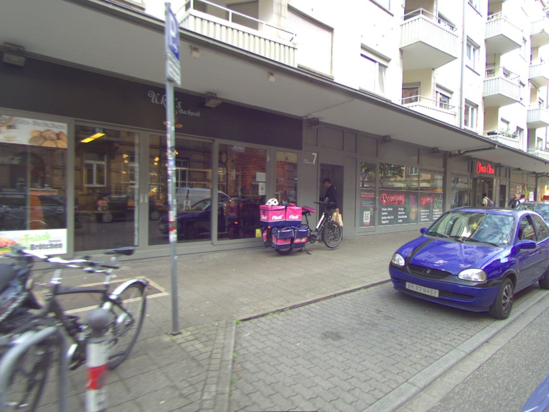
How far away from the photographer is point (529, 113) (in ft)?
70.1

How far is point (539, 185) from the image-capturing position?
25.0 m

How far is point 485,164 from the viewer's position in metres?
17.5

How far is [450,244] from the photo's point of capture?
4.84 metres

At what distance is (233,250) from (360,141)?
566 centimetres

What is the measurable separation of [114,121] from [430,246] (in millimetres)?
5699

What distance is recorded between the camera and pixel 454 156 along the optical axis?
15.5 meters

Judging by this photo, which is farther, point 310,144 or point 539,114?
point 539,114

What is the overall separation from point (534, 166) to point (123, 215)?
25281 mm

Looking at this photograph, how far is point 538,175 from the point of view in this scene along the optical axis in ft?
81.8

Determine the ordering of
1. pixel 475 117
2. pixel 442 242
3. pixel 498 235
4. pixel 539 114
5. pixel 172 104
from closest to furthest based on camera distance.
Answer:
pixel 172 104
pixel 442 242
pixel 498 235
pixel 475 117
pixel 539 114

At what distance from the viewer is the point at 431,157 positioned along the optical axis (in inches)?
552

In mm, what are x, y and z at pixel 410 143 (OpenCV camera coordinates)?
(5276, -2313, 12957)

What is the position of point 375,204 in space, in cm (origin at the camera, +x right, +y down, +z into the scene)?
(348, -5, 1154)

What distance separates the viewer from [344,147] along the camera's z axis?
407 inches

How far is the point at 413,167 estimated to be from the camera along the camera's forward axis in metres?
13.6

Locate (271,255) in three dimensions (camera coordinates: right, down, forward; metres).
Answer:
(-0.05, 1.08, 7.69)

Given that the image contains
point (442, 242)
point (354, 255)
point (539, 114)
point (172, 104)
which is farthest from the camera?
point (539, 114)

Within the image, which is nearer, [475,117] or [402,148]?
[402,148]

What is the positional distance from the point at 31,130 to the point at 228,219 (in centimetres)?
579

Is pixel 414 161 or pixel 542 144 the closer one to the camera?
pixel 414 161

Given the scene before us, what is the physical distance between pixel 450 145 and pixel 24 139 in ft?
46.5

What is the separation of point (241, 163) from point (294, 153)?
3.34 m
